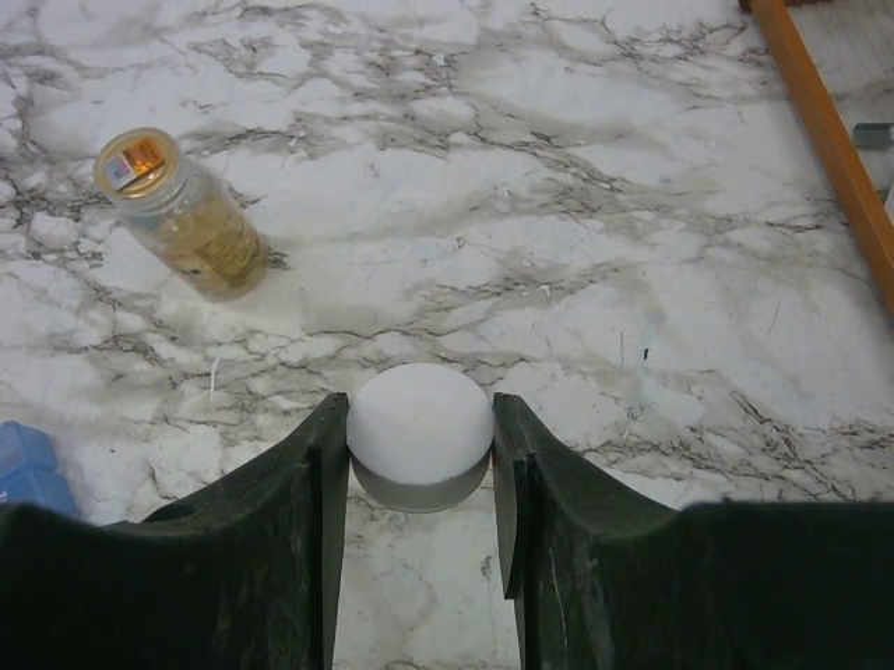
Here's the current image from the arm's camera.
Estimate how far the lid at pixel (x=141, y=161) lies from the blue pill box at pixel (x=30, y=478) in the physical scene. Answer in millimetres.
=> 165 mm
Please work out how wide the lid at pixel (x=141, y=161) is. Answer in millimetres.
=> 40 mm
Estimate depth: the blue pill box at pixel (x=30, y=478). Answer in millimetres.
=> 268 mm
